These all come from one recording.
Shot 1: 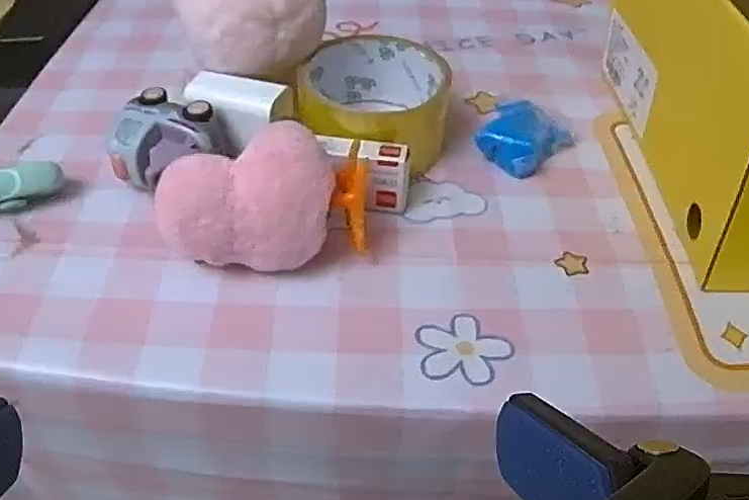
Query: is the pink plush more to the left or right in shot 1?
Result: left
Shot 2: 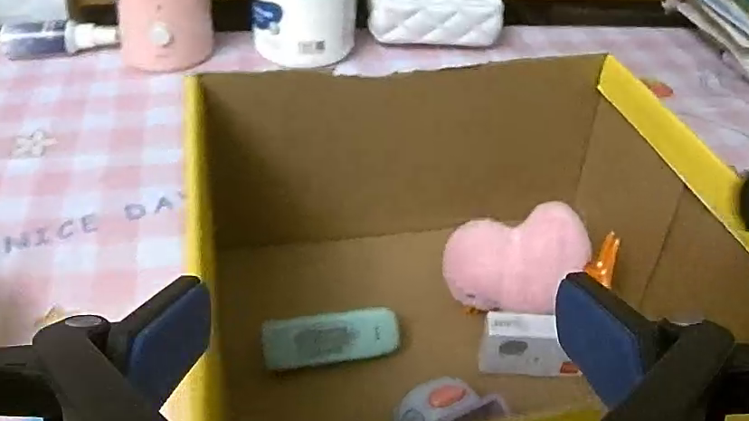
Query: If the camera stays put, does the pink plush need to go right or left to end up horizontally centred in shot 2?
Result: left
